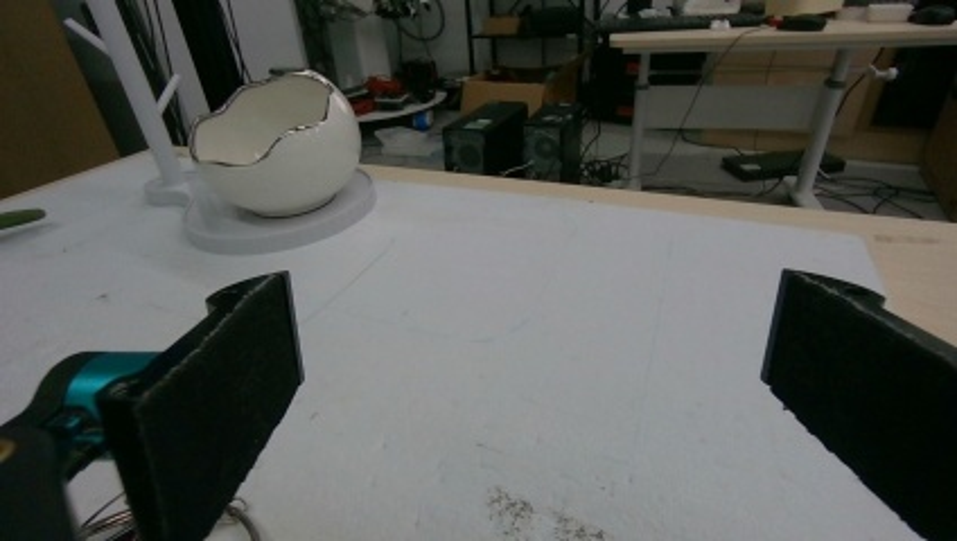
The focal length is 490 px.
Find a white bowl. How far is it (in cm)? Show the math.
Position in the image: (276, 145)
Edges: (202, 173), (354, 122)
Apparent span = sqrt((354 - 202)**2 + (173 - 122)**2) = 160 px
Actual span ~ 12.2 cm
Distance from the camera = focal length * actual span / apparent span = 490 * 12.2 / 160 = 37.4 cm
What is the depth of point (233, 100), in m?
0.436
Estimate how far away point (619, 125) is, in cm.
264.0
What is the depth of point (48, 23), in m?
1.354
